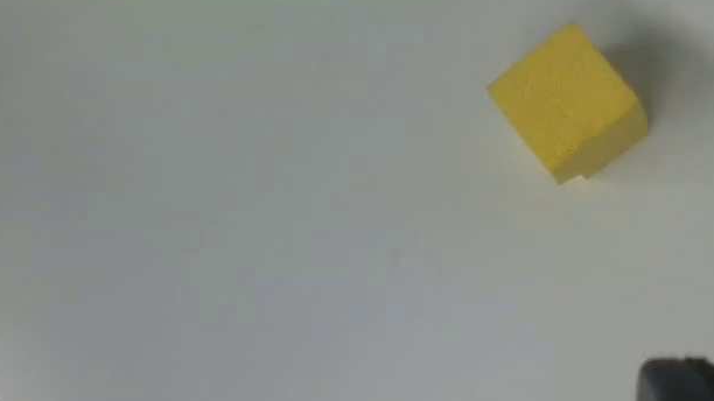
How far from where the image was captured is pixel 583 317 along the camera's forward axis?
340mm

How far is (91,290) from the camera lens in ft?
1.324

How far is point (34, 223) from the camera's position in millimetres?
419

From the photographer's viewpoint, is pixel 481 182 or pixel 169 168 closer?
pixel 481 182

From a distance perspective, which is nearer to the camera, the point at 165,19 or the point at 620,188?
the point at 620,188

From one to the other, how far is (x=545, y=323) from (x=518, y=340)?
1.0 cm

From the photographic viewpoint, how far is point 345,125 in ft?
1.253

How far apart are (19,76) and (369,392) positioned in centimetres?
19.9

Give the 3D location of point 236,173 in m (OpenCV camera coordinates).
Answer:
(-0.045, -0.010, 0.393)

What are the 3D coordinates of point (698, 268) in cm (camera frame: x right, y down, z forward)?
(10.7, 2.1, 33.1)

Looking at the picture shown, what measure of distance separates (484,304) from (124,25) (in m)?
0.186

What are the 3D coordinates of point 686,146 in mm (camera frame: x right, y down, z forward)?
(106, -18, 340)

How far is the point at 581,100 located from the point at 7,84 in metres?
0.243

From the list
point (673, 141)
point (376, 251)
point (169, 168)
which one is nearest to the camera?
point (673, 141)

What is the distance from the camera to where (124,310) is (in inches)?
15.65

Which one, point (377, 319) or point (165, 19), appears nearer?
point (377, 319)

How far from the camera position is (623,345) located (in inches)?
13.14

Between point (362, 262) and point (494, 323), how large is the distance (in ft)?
0.169

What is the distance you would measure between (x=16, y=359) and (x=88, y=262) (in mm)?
46

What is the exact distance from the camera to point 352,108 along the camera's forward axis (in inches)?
15.05

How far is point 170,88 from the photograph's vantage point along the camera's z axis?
0.411 m

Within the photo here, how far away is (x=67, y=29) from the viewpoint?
43.3cm

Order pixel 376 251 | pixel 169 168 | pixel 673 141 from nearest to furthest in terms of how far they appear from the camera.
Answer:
pixel 673 141, pixel 376 251, pixel 169 168
